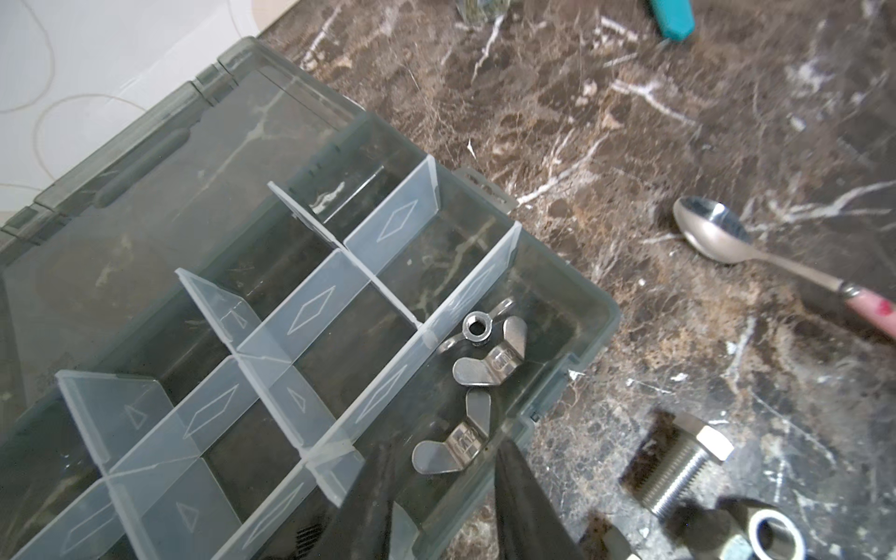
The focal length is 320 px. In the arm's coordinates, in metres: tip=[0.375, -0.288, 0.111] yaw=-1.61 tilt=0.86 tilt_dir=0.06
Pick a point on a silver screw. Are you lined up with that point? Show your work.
Silver screw: pixel (701, 444)
Going straight down, the gripper lands at: (459, 440)
Error right in the picture ≈ 0.120 m
Error up in the picture ≈ -0.002 m
Picture right, in the arm's axes = (cos(yaw), sin(yaw)) = (cos(-1.61), sin(-1.61)) = (-0.039, -0.999)
Picture up, in the arm's axes = (-sin(yaw), cos(yaw)) = (0.999, -0.039)
Move = error right · picture right + error up · picture up = 0.120 · (-0.039, -0.999) + (-0.002) · (0.999, -0.039) = (-0.007, -0.120) m
New position = tip + move = (0.375, -0.288) + (-0.007, -0.120) = (0.368, -0.408) m
Length of the move = √((-0.007)² + (-0.120)²) = 0.120 m
Lined up (within 0.02 m)? 0.120 ≥ 0.02, so no
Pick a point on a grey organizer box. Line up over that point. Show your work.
Grey organizer box: pixel (387, 224)
Going straight down, the gripper lands at: (459, 440)
Error right in the picture ≈ -0.039 m
Error up in the picture ≈ 0.113 m
Picture right, in the arm's axes = (cos(yaw), sin(yaw)) = (cos(-1.61), sin(-1.61)) = (-0.039, -0.999)
Picture up, in the arm's axes = (-sin(yaw), cos(yaw)) = (0.999, -0.039)
Move = error right · picture right + error up · picture up = -0.039 · (-0.039, -0.999) + 0.113 · (0.999, -0.039) = (0.114, 0.035) m
New position = tip + move = (0.375, -0.288) + (0.114, 0.035) = (0.489, -0.253) m
Length of the move = √(0.114² + 0.035²) = 0.119 m
Lined up before moving (within 0.02 m)? 0.119 ≥ 0.02, so no
